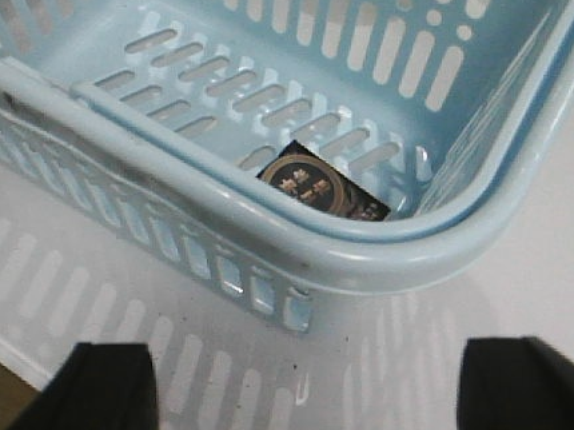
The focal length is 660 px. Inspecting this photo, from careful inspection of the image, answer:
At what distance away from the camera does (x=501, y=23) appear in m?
0.335

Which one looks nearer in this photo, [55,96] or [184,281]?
[55,96]

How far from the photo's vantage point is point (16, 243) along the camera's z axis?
1.268ft

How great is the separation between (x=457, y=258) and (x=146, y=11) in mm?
345

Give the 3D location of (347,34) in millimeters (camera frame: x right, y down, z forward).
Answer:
(37, -111, 403)

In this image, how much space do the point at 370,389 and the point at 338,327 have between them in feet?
0.123

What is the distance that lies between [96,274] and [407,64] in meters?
0.221

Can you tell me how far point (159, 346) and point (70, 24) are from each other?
0.221 metres

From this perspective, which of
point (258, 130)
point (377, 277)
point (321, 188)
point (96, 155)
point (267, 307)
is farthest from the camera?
point (258, 130)

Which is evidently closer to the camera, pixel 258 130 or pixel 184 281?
pixel 184 281

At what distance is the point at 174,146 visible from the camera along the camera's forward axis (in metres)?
0.204

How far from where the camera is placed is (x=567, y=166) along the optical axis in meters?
0.435

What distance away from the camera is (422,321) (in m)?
0.380

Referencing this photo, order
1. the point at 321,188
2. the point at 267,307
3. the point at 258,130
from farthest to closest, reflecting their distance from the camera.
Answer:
the point at 258,130 → the point at 321,188 → the point at 267,307

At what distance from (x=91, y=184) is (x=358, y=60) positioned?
7.37 inches

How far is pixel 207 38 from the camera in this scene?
456 millimetres

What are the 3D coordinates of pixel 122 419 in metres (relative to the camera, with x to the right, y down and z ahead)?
(-0.023, 0.028, 0.091)

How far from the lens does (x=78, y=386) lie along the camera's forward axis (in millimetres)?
98

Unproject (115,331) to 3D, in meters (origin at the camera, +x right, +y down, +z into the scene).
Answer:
(-0.095, 0.065, 0.366)

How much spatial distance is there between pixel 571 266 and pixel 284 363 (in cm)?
18.6

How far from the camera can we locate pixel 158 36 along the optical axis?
0.454 metres

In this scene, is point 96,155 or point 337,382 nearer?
point 96,155

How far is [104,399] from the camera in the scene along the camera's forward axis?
9.5 cm
